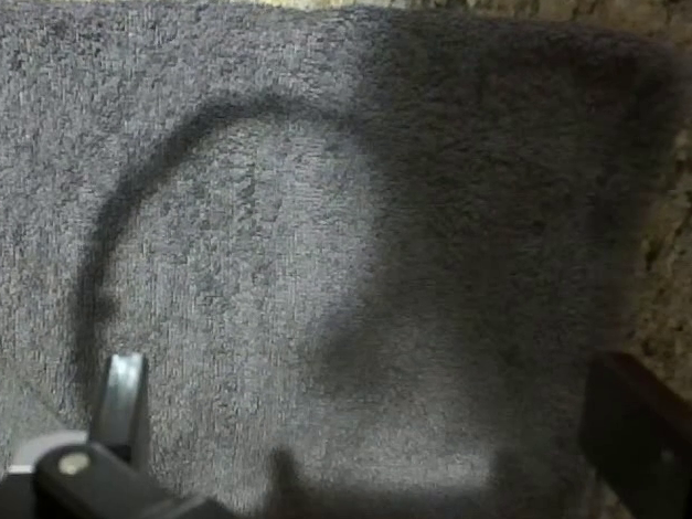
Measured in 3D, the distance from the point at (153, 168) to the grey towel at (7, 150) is 3 inches.
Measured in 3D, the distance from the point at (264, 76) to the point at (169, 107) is 2 inches.
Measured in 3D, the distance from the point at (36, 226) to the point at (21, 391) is 4 inches.
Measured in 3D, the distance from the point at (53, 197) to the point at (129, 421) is 11 inches.
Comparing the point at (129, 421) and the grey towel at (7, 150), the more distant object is the grey towel at (7, 150).
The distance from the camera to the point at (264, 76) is 15 inches.
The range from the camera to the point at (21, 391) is 16 inches.
